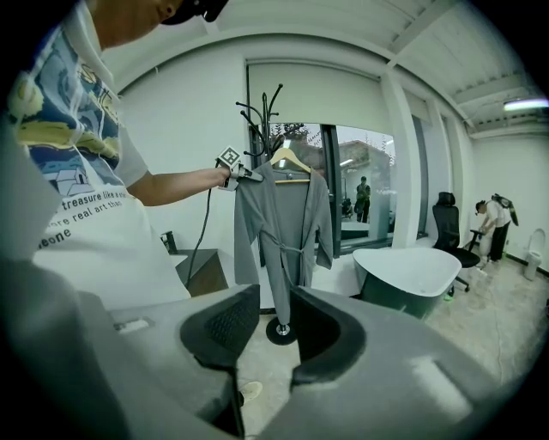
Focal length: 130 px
Please verify whether the lens is less than 100 cm from the robe. Reply YES or NO.
Answer:
YES
depth of pixel (256, 144)
Report lengths in centimeters.
Answer:
103.2 cm from the camera.
